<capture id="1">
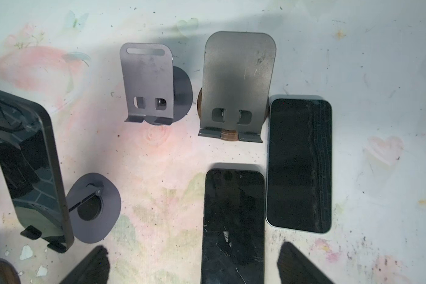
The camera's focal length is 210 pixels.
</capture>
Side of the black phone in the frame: left.
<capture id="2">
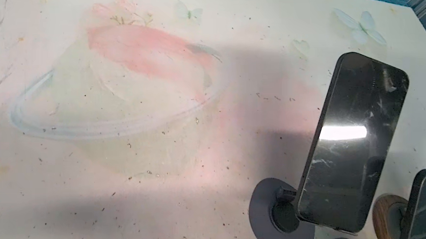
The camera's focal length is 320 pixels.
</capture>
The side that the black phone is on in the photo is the right.
